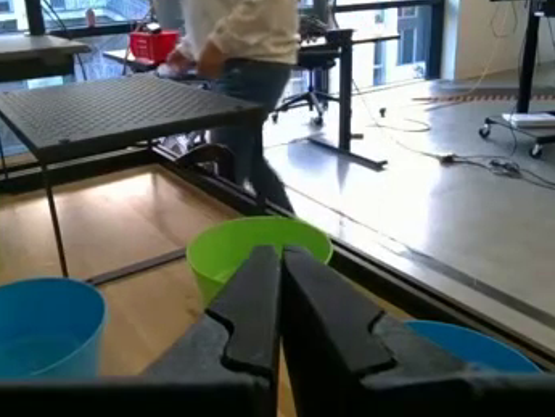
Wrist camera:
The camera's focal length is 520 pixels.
Prompt: Would the blue bowl near (21, 334) be left of centre in a horizontally flipped copy of this image?
Response: no

Prompt: If the camera had to face the blue bowl near (21, 334) squarely, which way would it rotate, right or left?
Response: left

